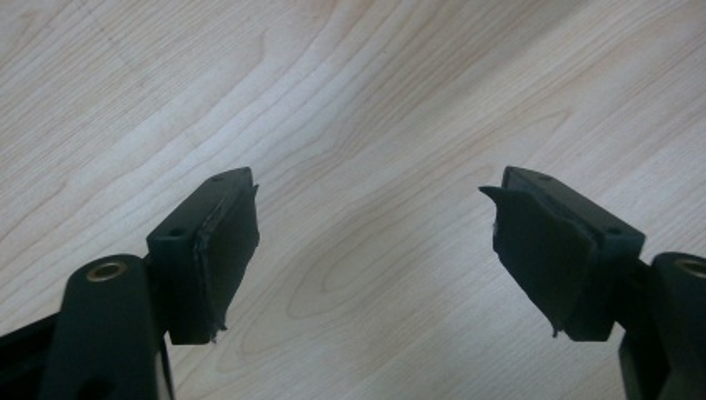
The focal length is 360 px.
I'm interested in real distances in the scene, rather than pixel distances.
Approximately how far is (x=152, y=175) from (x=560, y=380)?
23.0 centimetres

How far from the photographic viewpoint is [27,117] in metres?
0.201

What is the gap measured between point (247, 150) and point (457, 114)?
0.365 feet

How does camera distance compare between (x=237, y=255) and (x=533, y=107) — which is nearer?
(x=237, y=255)

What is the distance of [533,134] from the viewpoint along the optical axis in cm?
18.3

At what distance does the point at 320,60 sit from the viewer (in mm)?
193

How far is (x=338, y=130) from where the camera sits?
0.189 m

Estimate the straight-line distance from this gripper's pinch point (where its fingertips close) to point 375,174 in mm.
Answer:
79

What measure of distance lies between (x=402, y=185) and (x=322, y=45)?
87 millimetres

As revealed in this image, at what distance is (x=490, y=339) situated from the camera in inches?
6.88

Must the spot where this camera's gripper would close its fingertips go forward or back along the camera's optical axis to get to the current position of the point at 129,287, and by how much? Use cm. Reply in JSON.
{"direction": "back", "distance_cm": 4.3}

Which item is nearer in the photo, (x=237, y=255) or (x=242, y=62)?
(x=237, y=255)

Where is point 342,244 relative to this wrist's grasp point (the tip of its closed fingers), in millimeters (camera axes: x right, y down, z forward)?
(-10, 27, 76)

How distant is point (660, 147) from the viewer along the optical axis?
0.179m

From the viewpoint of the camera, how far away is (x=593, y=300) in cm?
7.5

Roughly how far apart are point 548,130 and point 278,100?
14.0cm

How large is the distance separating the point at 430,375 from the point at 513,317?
0.049 meters

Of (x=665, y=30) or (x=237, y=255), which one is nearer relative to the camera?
(x=237, y=255)

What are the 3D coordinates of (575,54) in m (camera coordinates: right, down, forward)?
(0.115, -0.076, 0.186)

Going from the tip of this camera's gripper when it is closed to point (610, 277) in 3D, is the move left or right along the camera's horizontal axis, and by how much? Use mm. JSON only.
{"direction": "right", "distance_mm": 47}

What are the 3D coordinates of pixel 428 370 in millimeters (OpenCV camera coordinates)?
(37, 83, 175)

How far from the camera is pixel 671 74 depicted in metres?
0.182

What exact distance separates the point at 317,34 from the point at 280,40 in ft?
0.067

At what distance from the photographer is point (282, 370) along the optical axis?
179 mm

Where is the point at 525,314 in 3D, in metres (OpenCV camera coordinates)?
(0.084, 0.055, 0.175)
